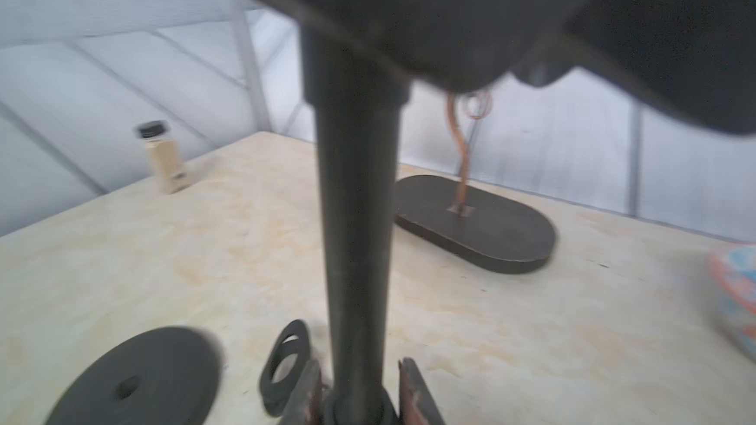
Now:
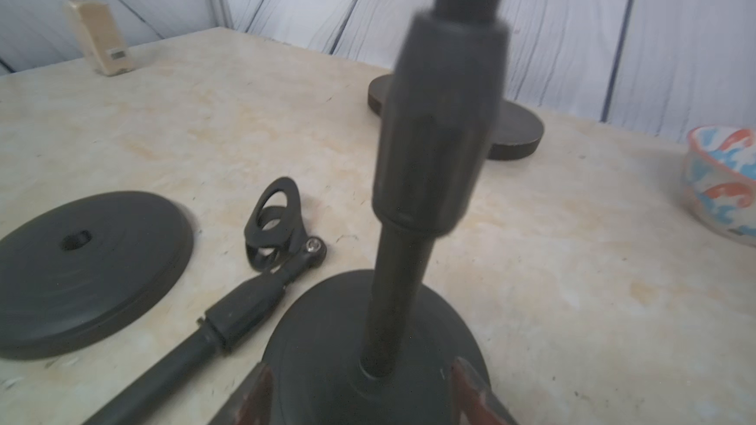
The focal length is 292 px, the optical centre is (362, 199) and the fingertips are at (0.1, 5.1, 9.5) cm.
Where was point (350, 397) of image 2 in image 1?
out of view
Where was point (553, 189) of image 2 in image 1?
[569, 312]
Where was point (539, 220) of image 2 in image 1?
[552, 354]
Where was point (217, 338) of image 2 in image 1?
out of view
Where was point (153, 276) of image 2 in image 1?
out of view
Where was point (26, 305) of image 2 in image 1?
out of view
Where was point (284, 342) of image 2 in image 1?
out of view
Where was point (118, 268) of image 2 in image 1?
[156, 415]
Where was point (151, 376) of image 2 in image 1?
out of view
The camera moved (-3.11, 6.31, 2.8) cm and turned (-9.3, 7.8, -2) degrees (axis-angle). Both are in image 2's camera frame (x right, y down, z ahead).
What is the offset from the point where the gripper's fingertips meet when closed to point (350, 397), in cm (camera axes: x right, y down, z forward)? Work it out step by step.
Match in image 1: out of view, so can't triangulate
Estimated depth ~ 11.9 cm
Right of the camera ~ -0.5 cm
Down from the camera ~ 7.5 cm
From the fingertips = (right, down, depth) - fingertips = (-0.5, 7.5, 11.9) - (0.1, 5.1, 9.5) = (-0.6, 2.4, 2.4) cm
Between the fingers? no
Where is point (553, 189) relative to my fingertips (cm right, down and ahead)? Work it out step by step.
Match in image 1: (569, 312)
Lens distortion: small, but non-square pixels can throw off triangulation
Estimated depth ~ 27.3 cm
Right of the camera = (x - centre x) * depth / focal length = (553 - 362) * 27.3 / 292 = 17.9 cm
Down from the camera = (y - centre y) * depth / focal length = (189 - 199) * 27.3 / 292 = -0.9 cm
From the fingertips = (right, down, depth) - fingertips = (17.9, -0.9, 27.3) - (0.1, 5.1, 9.5) = (17.8, -6.0, 17.8) cm
Between the fingers? no
